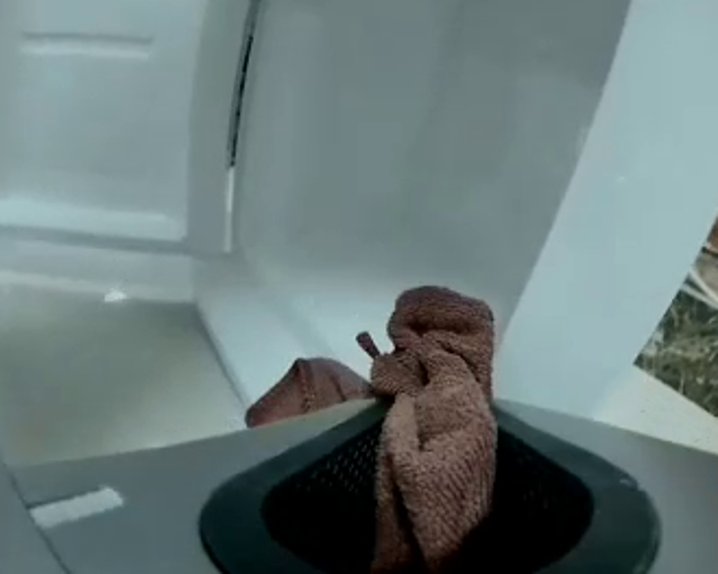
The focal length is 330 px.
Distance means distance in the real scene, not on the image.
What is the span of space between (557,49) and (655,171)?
0.404 ft

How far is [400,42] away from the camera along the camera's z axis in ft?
0.80

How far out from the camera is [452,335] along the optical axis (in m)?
0.10

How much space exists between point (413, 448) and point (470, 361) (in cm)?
3.2

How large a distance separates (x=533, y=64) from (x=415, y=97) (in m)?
0.11

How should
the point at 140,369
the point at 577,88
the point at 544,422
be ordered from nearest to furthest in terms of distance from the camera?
the point at 544,422, the point at 577,88, the point at 140,369

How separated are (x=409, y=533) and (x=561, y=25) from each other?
0.32 meters

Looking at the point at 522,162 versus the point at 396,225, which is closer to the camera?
the point at 522,162

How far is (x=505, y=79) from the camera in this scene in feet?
0.72

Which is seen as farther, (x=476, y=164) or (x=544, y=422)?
(x=476, y=164)

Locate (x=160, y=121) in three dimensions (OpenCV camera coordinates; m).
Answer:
(-0.179, -0.136, 0.253)

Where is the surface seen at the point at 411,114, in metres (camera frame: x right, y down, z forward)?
(0.045, -0.162, 0.280)

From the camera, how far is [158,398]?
0.23 meters

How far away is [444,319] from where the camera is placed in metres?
0.11

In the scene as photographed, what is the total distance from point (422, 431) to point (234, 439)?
5.1 cm

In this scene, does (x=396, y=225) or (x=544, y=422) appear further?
(x=396, y=225)

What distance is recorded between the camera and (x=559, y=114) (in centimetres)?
19.3

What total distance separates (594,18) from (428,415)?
0.28 meters

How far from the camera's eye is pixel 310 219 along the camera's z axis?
0.32m

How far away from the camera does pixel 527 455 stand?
7.2 cm

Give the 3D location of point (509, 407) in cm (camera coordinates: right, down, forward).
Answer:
(4.5, 3.9, 9.3)

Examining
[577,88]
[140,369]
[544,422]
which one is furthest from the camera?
[140,369]

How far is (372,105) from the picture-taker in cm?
27.2
